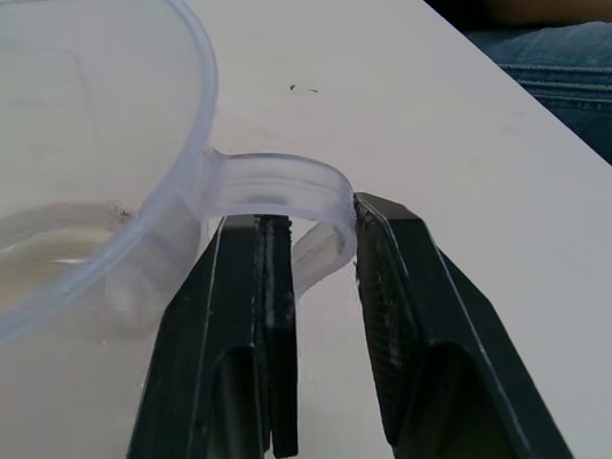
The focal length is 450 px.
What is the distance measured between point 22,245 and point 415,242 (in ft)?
0.427

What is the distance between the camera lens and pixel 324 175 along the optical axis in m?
0.094

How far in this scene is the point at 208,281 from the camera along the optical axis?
65 mm

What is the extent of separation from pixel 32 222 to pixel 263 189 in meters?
0.102

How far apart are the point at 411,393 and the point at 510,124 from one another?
0.231 meters

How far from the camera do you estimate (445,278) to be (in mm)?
67

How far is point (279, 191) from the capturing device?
0.276 ft

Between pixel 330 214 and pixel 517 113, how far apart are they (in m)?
0.232

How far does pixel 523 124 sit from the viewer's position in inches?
10.23

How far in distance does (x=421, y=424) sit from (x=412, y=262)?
2.4cm

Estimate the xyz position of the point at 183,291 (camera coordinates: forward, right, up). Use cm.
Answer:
(6.5, -1.8, -0.9)

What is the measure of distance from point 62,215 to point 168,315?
0.102 meters

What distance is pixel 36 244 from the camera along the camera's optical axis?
0.142 meters

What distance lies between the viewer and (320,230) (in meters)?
0.088

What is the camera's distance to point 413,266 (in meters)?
0.067

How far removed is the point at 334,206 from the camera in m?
0.087

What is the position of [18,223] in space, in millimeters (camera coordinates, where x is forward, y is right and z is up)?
(143, -95, 2)

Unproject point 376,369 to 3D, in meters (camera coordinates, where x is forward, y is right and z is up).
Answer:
(0.076, 0.012, -0.023)
